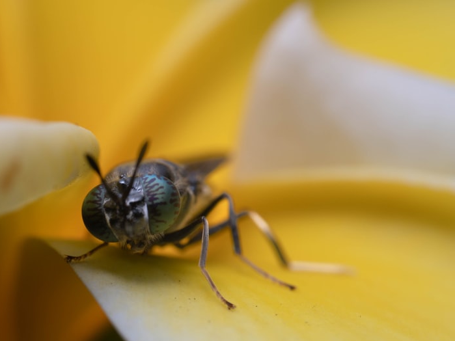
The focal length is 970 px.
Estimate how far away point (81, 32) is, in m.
0.06
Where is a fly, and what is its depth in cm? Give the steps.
Location: (166, 210)
Endpoints: (90, 192), (330, 271)
Size in the image = √((330 − 90)² + (271 − 192)²) = 253 px
Physical size ≈ 1.1 cm
Distance from the camera = focal length × physical size ÷ size in the image = 970 × 1.1 ÷ 253 = 4.2 cm
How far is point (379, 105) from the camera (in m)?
0.06
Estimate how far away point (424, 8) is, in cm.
6.4
